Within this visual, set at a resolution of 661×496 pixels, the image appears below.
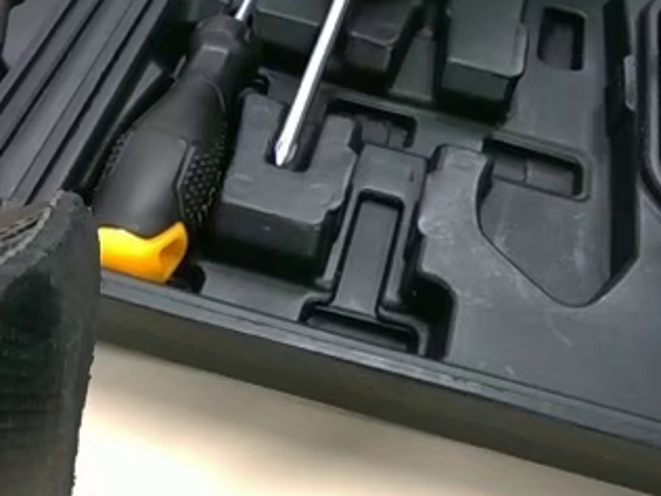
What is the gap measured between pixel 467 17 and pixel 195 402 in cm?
13.4

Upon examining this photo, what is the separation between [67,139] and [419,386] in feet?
0.32

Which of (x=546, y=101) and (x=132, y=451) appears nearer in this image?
(x=132, y=451)

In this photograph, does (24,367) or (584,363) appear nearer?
(24,367)

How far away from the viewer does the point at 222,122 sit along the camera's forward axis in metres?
0.20

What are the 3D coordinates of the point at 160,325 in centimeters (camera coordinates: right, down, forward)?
(-3.5, 1.6, 16.9)

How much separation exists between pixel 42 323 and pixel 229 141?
5.17 inches

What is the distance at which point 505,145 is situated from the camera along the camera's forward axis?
0.23 metres

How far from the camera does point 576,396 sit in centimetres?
17.1

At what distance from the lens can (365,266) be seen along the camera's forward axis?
0.658 feet

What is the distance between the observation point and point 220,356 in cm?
17.5

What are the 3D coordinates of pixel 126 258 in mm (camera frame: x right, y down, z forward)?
(-43, 2, 174)

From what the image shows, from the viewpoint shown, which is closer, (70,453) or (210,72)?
(70,453)

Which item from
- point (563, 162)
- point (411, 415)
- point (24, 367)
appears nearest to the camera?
point (24, 367)

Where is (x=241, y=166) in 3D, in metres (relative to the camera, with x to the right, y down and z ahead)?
(-0.021, -0.019, 0.195)

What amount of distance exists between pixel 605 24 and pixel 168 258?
0.17 m

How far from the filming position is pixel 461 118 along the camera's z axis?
0.23 m

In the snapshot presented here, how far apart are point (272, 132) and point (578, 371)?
9.2 cm

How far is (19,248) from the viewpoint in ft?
0.25

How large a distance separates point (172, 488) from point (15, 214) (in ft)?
0.36

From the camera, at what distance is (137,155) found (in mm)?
187

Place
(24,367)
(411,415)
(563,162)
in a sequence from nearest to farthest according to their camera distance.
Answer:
1. (24,367)
2. (411,415)
3. (563,162)

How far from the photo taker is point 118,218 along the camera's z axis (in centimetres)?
17.6
